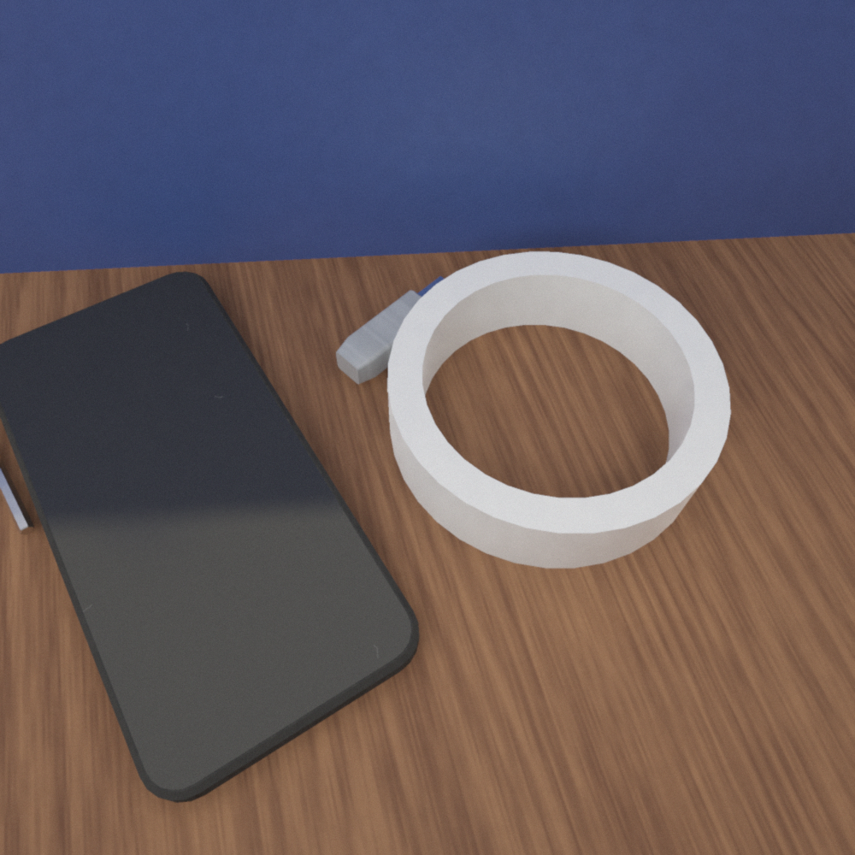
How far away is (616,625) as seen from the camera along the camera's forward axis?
0.637ft

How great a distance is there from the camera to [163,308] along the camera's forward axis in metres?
0.237

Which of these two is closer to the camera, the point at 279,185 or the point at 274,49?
the point at 274,49

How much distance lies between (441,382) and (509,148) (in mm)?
75

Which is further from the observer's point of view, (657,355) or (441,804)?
(657,355)

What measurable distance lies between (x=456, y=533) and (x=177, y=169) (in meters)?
0.139

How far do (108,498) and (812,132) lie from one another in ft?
0.782

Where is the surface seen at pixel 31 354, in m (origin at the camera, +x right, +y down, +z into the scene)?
(-0.122, -0.023, 0.227)

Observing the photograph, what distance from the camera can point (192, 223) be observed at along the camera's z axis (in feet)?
0.797

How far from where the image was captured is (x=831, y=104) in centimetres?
22.3

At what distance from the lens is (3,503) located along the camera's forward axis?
21.0 cm

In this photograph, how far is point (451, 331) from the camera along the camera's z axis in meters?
0.228

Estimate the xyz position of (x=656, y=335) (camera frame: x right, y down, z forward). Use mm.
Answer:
(69, -28, 222)

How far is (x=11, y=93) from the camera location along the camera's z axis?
0.199 metres

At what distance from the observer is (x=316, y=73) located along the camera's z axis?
0.201m

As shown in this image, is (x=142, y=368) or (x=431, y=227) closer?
(x=142, y=368)

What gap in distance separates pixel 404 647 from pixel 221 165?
152 mm
